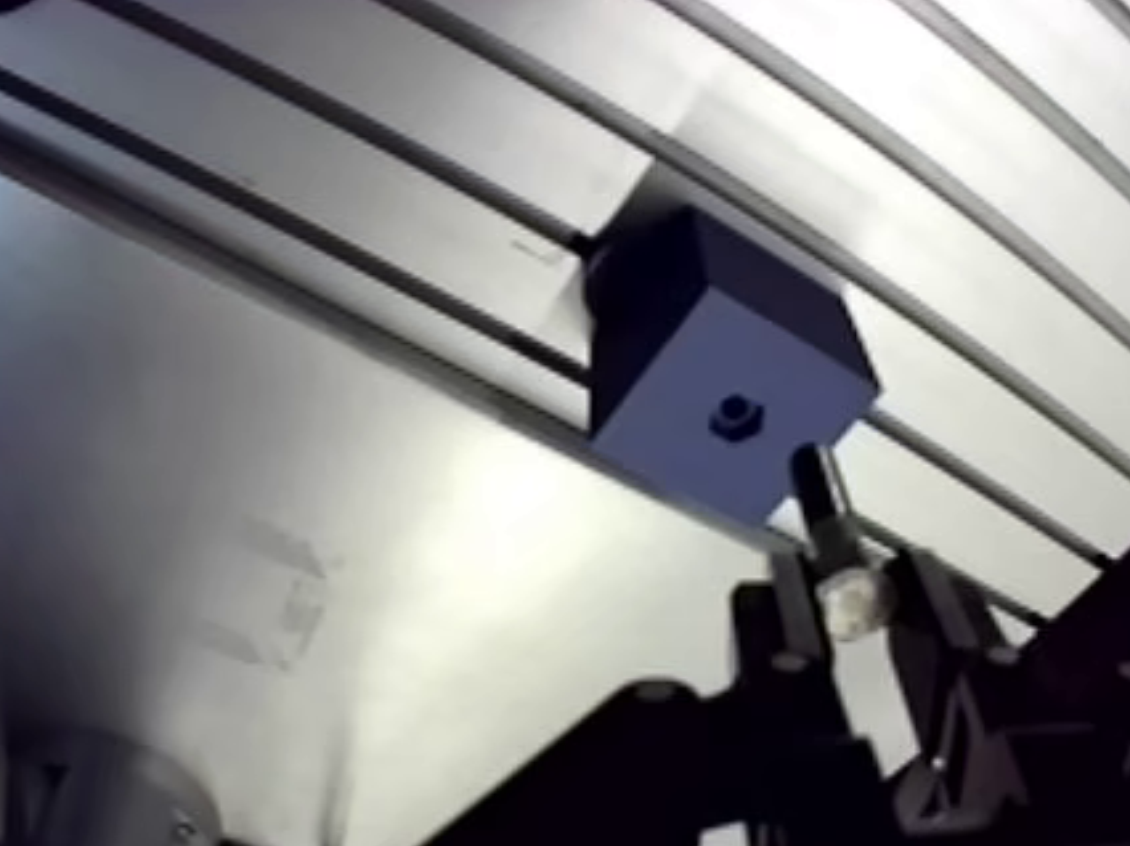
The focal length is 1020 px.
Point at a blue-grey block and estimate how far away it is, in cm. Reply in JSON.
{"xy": [730, 359], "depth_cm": 33.7}
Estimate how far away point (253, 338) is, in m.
0.39
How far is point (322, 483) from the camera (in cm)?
43.2
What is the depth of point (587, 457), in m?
0.44
